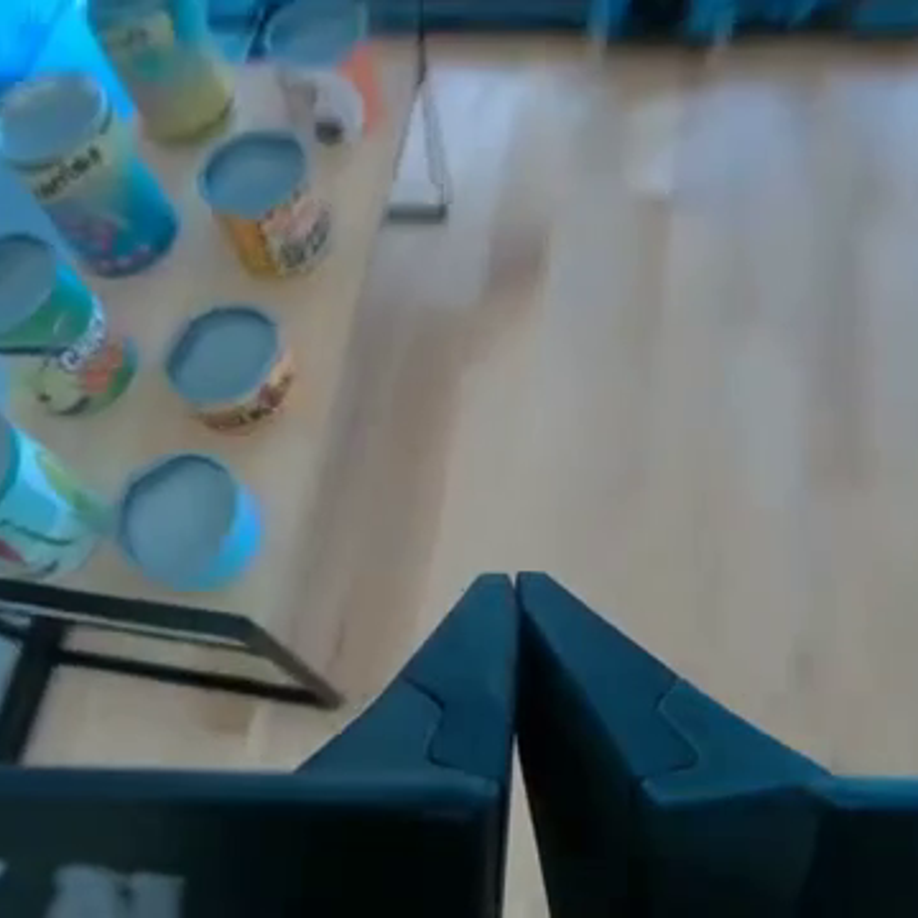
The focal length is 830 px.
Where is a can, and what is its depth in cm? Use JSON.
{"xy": [57, 136], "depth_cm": 42.6}
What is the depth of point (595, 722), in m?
0.067
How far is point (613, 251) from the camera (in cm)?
64.7
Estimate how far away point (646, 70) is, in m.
0.724
